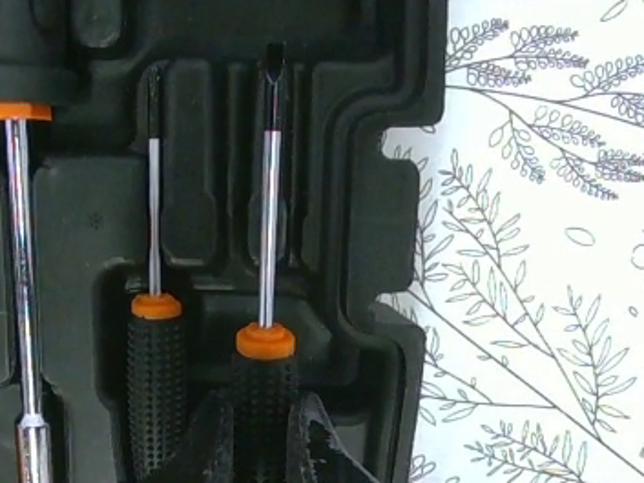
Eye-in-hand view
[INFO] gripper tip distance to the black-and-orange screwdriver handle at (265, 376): 20 millimetres.
